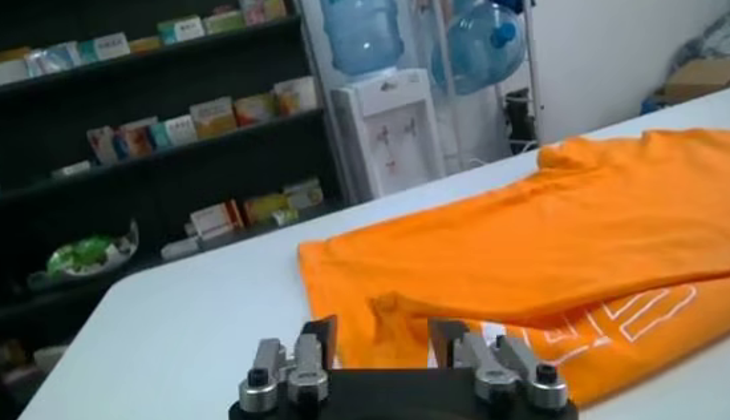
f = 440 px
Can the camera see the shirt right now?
yes

